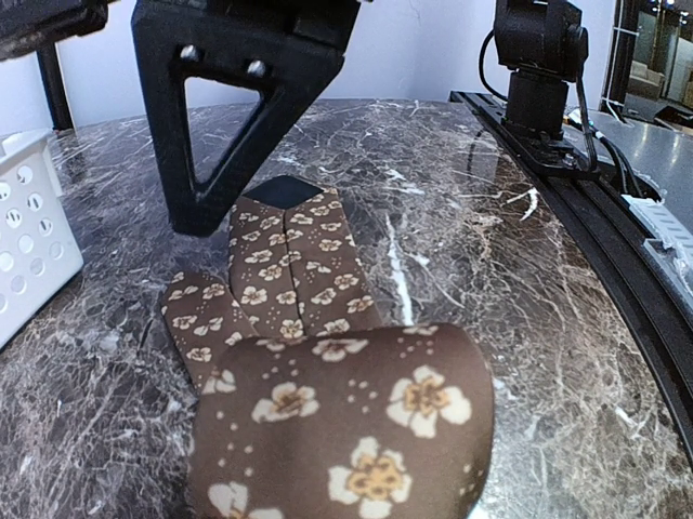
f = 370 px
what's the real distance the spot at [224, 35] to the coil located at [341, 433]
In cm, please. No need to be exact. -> Roughly 10 cm
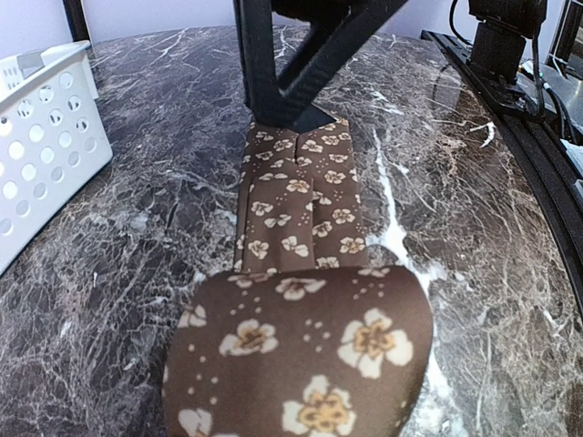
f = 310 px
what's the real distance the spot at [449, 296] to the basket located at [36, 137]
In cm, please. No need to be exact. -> Roughly 22 cm
